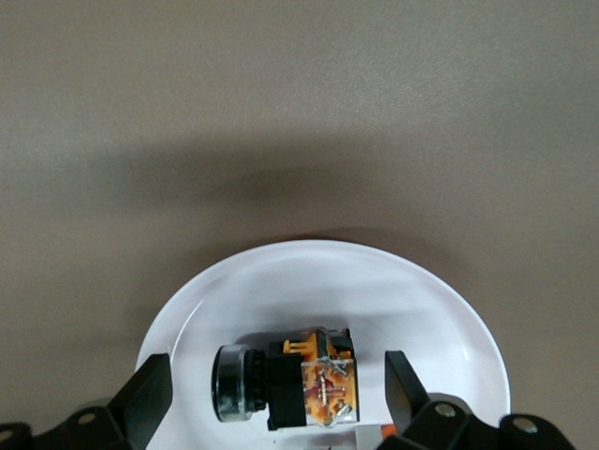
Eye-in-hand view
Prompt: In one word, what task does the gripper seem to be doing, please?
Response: Grasping

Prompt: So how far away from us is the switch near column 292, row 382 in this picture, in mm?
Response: ~160mm

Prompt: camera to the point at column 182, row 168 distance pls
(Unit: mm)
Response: ~170mm

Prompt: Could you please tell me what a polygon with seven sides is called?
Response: A heptagon

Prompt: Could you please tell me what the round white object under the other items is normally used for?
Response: Serving or holding food

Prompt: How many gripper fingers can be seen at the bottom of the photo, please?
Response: There are two gripper fingers.

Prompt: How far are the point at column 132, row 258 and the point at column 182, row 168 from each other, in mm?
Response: ~54mm

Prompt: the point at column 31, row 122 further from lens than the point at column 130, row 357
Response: no

